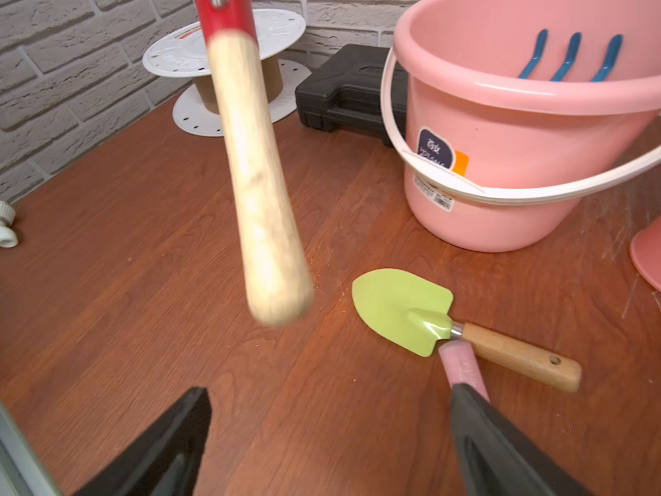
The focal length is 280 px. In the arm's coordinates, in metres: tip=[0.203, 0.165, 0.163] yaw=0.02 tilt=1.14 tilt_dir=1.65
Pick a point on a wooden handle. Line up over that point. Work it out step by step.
Wooden handle: at (543, 366)
Going straight down, the gripper lands at: (360, 448)
Gap right in the image ~ 0.142 m
Gap up in the image ~ 0.046 m
Image right, in the arm's axes = (cos(yaw), sin(yaw)) = (cos(0.02), sin(0.02)) = (1.000, 0.020)
Image up, in the arm's axes = (-sin(yaw), cos(yaw)) = (-0.020, 1.000)
Move = gap right * image right + gap up * image up = 0.142 * (1.000, 0.020) + 0.046 * (-0.020, 1.000) = (0.141, 0.049) m
New position = tip + move = (0.203, 0.165) + (0.141, 0.049) = (0.344, 0.214) m
Distance to move = sqrt(0.141**2 + 0.049**2) = 0.149 m
Lined up before the move (within 0.02 m)? 0.149 >= 0.02, so no
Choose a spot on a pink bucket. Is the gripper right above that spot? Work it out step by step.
Pink bucket: at (507, 137)
Going straight down, the gripper lands at: (360, 448)
Gap right in the image ~ 0.115 m
Gap up in the image ~ 0.151 m
Image right, in the arm's axes = (cos(yaw), sin(yaw)) = (cos(0.02), sin(0.02)) = (1.000, 0.020)
Image up, in the arm's axes = (-sin(yaw), cos(yaw)) = (-0.020, 1.000)
Move = gap right * image right + gap up * image up = 0.115 * (1.000, 0.020) + 0.151 * (-0.020, 1.000) = (0.112, 0.153) m
New position = tip + move = (0.203, 0.165) + (0.112, 0.153) = (0.315, 0.318) m
Distance to move = sqrt(0.112**2 + 0.153**2) = 0.190 m
Lined up (within 0.02 m)? 0.190 >= 0.02, so no
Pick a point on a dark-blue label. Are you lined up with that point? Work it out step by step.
Dark-blue label: at (436, 150)
Going straight down, the gripper lands at: (360, 448)
Gap right in the image ~ 0.080 m
Gap up in the image ~ 0.183 m
Image right, in the arm's axes = (cos(yaw), sin(yaw)) = (cos(0.02), sin(0.02)) = (1.000, 0.020)
Image up, in the arm's axes = (-sin(yaw), cos(yaw)) = (-0.020, 1.000)
Move = gap right * image right + gap up * image up = 0.080 * (1.000, 0.020) + 0.183 * (-0.020, 1.000) = (0.076, 0.185) m
New position = tip + move = (0.203, 0.165) + (0.076, 0.185) = (0.279, 0.350) m
Distance to move = sqrt(0.076**2 + 0.185**2) = 0.200 m
Lined up (within 0.02 m)? 0.200 >= 0.02, so no
